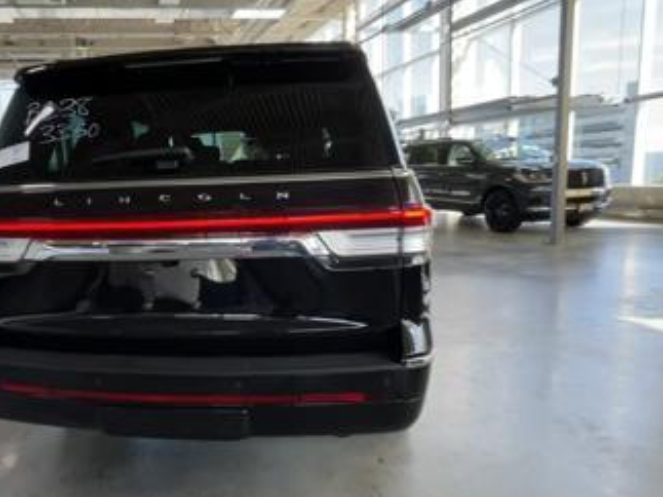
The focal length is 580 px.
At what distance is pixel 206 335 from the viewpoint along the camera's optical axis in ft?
5.37

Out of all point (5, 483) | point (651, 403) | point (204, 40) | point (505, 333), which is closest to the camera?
point (5, 483)

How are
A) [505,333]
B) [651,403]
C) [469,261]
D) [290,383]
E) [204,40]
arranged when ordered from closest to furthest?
[290,383], [651,403], [505,333], [469,261], [204,40]

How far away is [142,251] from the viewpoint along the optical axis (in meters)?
1.54

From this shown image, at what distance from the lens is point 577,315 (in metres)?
4.61

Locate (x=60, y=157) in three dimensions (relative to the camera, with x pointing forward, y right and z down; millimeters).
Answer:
(1739, -864, -291)

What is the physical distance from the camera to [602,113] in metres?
11.9

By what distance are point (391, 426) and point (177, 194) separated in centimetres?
90

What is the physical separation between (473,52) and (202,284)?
1415cm

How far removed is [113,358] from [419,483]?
125cm

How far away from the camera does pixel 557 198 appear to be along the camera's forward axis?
8.14m

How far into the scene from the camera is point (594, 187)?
364 inches

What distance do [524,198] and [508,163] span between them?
2.06 feet

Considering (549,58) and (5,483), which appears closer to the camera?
(5,483)

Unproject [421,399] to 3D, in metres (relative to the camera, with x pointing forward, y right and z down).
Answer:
(1.70, 0.24, 0.43)

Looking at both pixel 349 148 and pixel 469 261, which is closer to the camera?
pixel 349 148

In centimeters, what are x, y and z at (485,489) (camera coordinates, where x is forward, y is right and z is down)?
(219, 54, 88)

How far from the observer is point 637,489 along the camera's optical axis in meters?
2.25

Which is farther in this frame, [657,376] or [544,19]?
[544,19]

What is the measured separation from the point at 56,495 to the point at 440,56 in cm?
1365

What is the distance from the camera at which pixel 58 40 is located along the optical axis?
1653 cm

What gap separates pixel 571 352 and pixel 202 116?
2.87 metres

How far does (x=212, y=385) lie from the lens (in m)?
1.56
